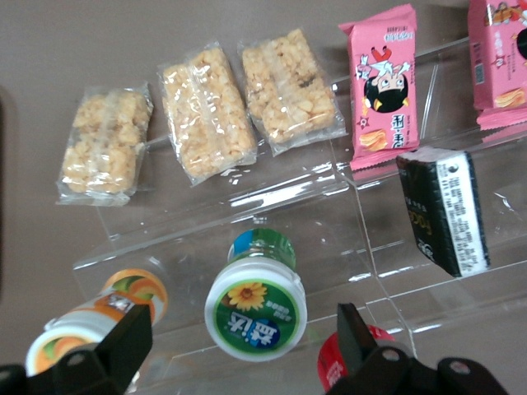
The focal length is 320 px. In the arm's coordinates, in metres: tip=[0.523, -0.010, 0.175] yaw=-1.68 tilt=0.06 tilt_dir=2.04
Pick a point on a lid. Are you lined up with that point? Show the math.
Lid: at (240, 331)
Where the gripper would land: (249, 298)
Error right in the image ≈ -0.005 m
Error up in the image ≈ -0.019 m
Image right, in the arm's axes = (cos(yaw), sin(yaw)) = (cos(-1.68), sin(-1.68)) = (-0.109, -0.994)
Image up, in the arm's axes = (-sin(yaw), cos(yaw)) = (0.994, -0.109)
Move = error right × image right + error up × image up = -0.005 × (-0.109, -0.994) + (-0.019) × (0.994, -0.109) = (-0.018, 0.007) m
Target = tip + move = (0.523, -0.010) + (-0.018, 0.007) = (0.505, -0.003) m
Length of the move = √((-0.018)² + 0.007²) = 0.019 m
Lined up (within 0.02 m)? 0.019 < 0.02, so yes
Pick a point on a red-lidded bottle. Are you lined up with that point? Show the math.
Red-lidded bottle: at (330, 360)
Where the gripper would land: (249, 298)
Error right in the image ≈ 0.043 m
Error up in the image ≈ -0.040 m
Image right, in the arm's axes = (cos(yaw), sin(yaw)) = (cos(-1.68), sin(-1.68)) = (-0.109, -0.994)
Image up, in the arm's axes = (-sin(yaw), cos(yaw)) = (0.994, -0.109)
Move = error right × image right + error up × image up = 0.043 × (-0.109, -0.994) + (-0.040) × (0.994, -0.109) = (-0.044, -0.038) m
Target = tip + move = (0.523, -0.010) + (-0.044, -0.038) = (0.479, -0.048) m
Length of the move = √((-0.044)² + (-0.038)²) = 0.058 m
Lined up (within 0.02 m)? 0.058 ≥ 0.02, so no
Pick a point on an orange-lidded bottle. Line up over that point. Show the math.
Orange-lidded bottle: at (93, 323)
Where the gripper would land: (249, 298)
Error right in the image ≈ -0.088 m
Error up in the image ≈ -0.018 m
Image right, in the arm's axes = (cos(yaw), sin(yaw)) = (cos(-1.68), sin(-1.68)) = (-0.109, -0.994)
Image up, in the arm's axes = (-sin(yaw), cos(yaw)) = (0.994, -0.109)
Move = error right × image right + error up × image up = -0.088 × (-0.109, -0.994) + (-0.018) × (0.994, -0.109) = (-0.008, 0.089) m
Target = tip + move = (0.523, -0.010) + (-0.008, 0.089) = (0.515, 0.079) m
Length of the move = √((-0.008)² + 0.089²) = 0.089 m
Lined up already (within 0.02 m)? 0.089 ≥ 0.02, so no
